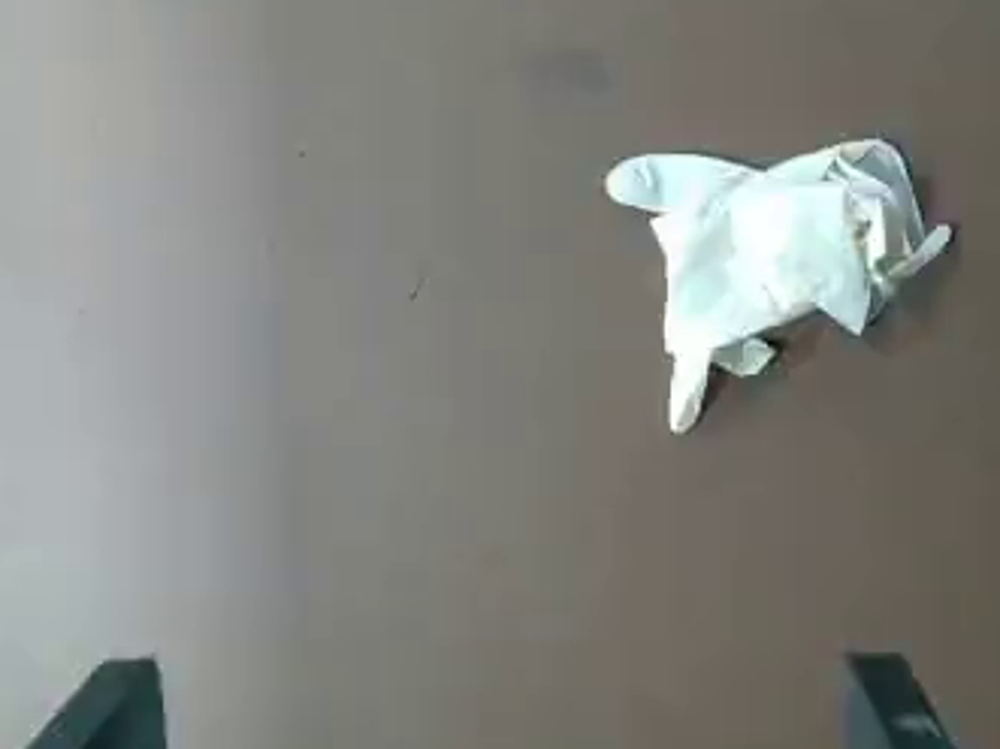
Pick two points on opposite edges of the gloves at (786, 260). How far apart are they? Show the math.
Physical size ≈ 15.1 cm
Endpoints: (665, 293), (924, 223)
Size in the image = √((924 − 665)² + (293 − 223)²) = 268 px
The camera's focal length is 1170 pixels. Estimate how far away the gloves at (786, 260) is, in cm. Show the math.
Distance = focal length × physical size ÷ size in the image = 1170 × 15.1 ÷ 268 = 65.9 cm
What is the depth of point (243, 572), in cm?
67.4
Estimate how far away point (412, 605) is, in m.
0.67
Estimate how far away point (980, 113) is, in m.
0.66
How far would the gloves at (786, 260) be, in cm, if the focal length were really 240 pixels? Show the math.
Distance = focal length × physical size ÷ size in the image = 240 × 15.1 ÷ 268 = 13.5 cm
